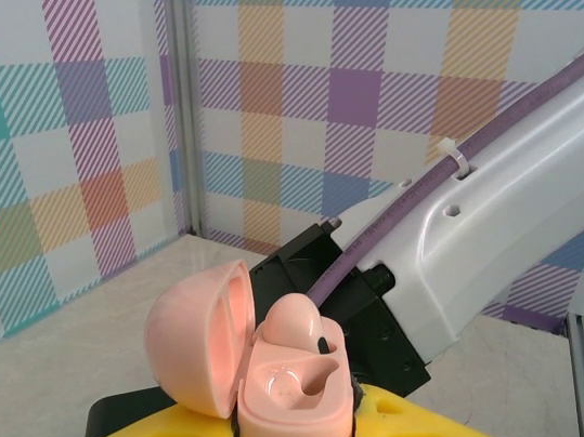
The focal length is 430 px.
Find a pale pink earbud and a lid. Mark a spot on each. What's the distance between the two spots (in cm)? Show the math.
Pale pink earbud: at (293, 326), depth ≈ 9.2 cm
Lid: at (202, 323), depth ≈ 7.3 cm
Offset across the image ≈ 1.6 cm
Depth offset = 9.2 - 7.3 = 1.9 cm
Total distance = √(offset across the image² + depth offset²) = √(1.6² + 1.9²) = 2.5 cm
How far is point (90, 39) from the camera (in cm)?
64.1
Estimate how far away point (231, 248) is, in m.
0.85
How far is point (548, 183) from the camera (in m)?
0.16
